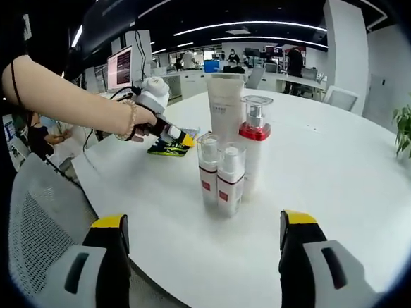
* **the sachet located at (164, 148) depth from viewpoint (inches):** 15.6
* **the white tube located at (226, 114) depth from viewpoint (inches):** 8.3
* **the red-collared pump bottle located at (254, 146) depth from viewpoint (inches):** 7.3
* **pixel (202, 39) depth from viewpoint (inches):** 177.1
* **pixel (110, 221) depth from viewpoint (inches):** 3.3
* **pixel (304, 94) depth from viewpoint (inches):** 106.2
